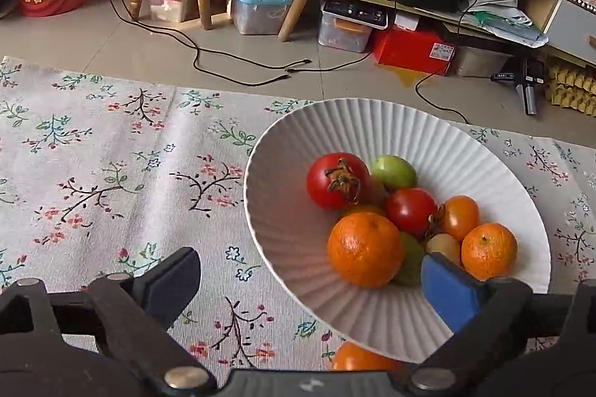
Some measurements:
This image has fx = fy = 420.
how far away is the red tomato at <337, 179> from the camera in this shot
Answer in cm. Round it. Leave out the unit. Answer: 24
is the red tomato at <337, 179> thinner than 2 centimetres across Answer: No
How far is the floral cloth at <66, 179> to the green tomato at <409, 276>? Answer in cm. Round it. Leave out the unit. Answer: 23
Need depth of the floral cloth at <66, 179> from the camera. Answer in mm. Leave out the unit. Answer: 254
